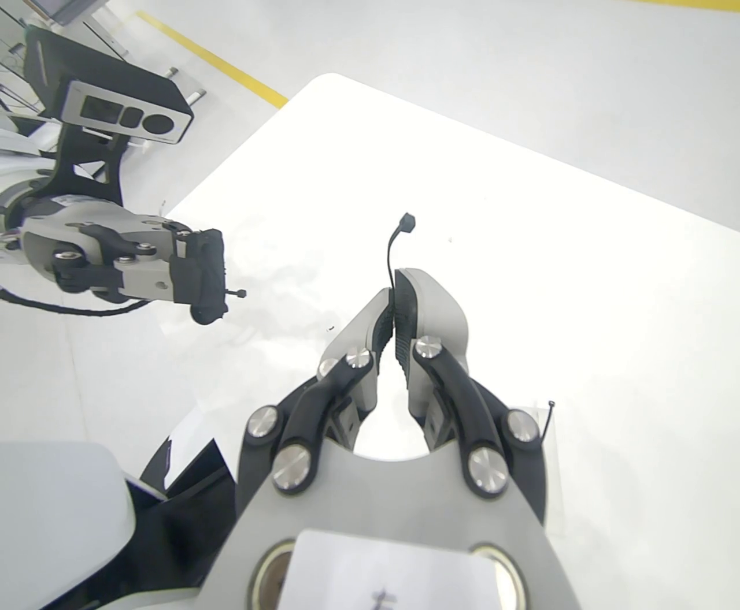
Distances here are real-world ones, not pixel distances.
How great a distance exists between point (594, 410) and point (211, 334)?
51.4 cm

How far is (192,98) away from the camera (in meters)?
2.184

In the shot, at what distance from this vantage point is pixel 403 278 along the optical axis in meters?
0.114

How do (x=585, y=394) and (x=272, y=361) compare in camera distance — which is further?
(x=272, y=361)

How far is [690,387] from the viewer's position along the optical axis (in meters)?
0.246

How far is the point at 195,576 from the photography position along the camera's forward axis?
498mm

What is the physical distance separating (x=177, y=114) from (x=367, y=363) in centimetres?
22.4

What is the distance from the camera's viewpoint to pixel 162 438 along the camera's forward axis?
124.6 cm

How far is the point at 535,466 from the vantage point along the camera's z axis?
0.063 metres

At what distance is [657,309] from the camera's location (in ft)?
0.907

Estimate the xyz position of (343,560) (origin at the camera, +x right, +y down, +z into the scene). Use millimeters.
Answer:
(-9, 49, 46)

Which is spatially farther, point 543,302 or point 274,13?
point 274,13

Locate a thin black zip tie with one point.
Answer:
[407,223]

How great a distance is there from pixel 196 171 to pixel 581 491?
248.1 centimetres

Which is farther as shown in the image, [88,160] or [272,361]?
[272,361]

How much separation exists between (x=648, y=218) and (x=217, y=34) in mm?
3873

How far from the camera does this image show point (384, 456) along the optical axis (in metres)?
0.288

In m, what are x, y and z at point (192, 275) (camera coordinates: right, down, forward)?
(-0.119, -0.006, 0.153)
